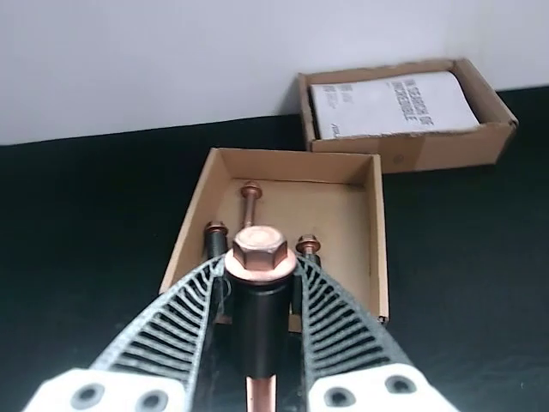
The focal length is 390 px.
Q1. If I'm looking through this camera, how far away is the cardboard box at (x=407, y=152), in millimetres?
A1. 353 mm

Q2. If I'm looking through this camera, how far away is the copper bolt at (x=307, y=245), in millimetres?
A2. 311 mm

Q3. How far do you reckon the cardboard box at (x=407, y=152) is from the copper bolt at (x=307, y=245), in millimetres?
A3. 130 mm

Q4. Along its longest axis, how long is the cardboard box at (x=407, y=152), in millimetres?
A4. 176 mm

